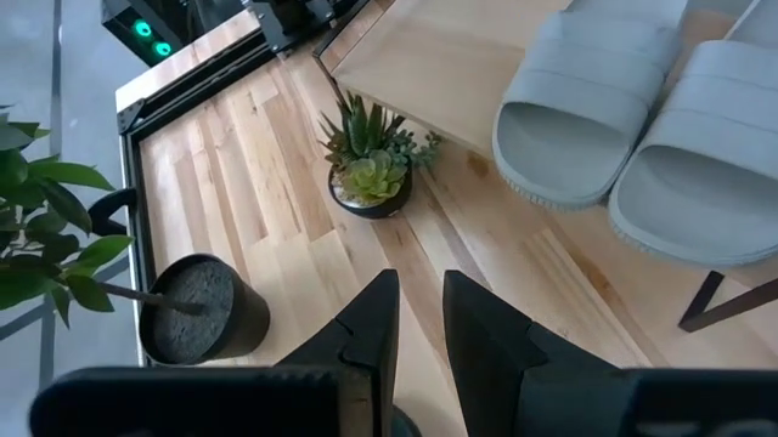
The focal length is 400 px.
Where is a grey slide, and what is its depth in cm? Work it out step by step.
Location: (579, 97)
Endpoints: (524, 60), (645, 118)
Span in pixels = √((645 - 524)² + (118 - 60)²) = 134 px
Real span ≈ 9.3 cm
Depth = focal length × real span / span in pixels = 400 × 9.3 / 134 = 27.8 cm
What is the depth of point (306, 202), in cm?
54.7
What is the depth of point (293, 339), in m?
0.47
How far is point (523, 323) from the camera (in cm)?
7.4
